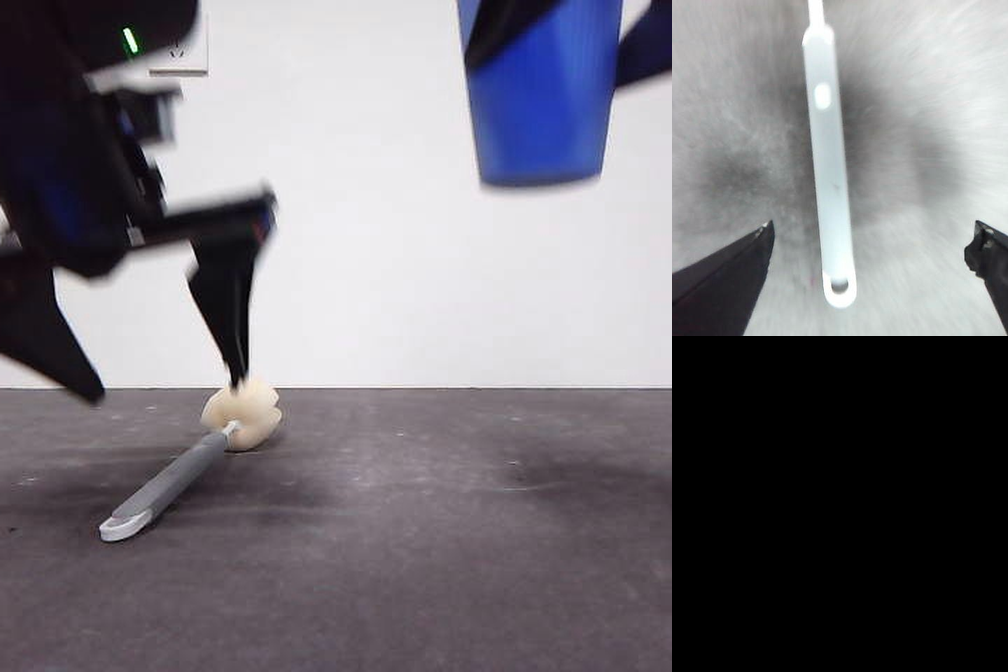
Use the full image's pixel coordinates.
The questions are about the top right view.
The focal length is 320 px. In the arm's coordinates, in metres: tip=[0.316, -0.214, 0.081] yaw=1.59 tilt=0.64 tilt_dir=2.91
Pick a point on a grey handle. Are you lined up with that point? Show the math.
Grey handle: pixel (830, 175)
Going straight down, the gripper lands at: (854, 239)
Error right in the image ≈ -0.016 m
Error up in the image ≈ 0.037 m
Image right, in the arm's axes = (cos(yaw), sin(yaw)) = (cos(1.59), sin(1.59)) = (-0.019, 1.000)
Image up, in the arm's axes = (-sin(yaw), cos(yaw)) = (-1.000, -0.019)
Move = error right × image right + error up × image up = -0.016 × (-0.019, 1.000) + 0.037 × (-1.000, -0.019) = (-0.037, -0.017) m
Goal = tip + move = (0.316, -0.214) + (-0.037, -0.017) = (0.279, -0.231) m
Distance to move = √((-0.037)² + (-0.017)²) = 0.041 m
Lined up (within 0.02 m)? 0.041 ≥ 0.02, so no
